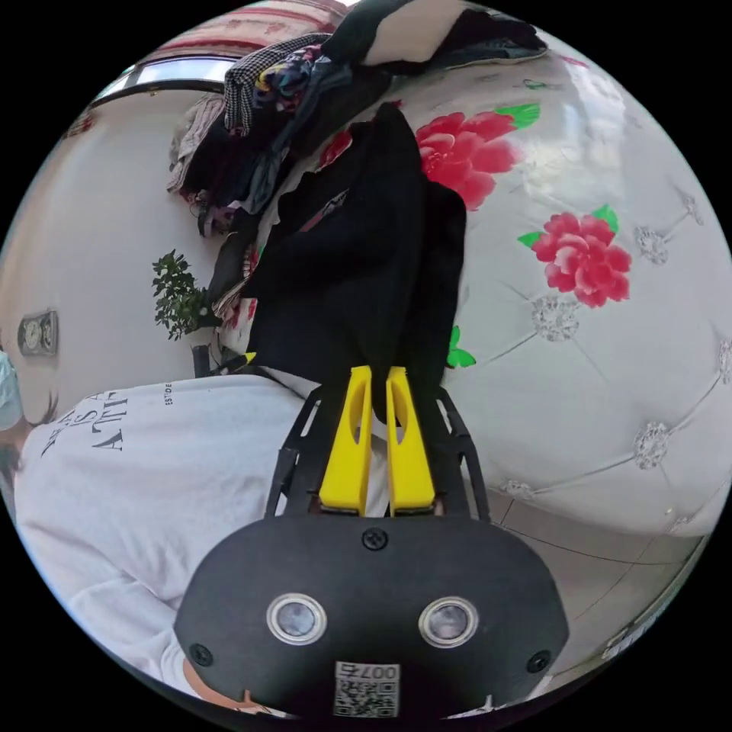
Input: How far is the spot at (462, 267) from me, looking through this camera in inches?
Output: 7.4
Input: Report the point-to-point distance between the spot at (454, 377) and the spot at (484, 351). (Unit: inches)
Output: 1.5
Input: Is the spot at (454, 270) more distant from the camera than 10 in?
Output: no
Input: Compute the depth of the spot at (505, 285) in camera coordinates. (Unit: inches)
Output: 6.3
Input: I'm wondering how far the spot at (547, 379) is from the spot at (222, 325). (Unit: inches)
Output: 56.7
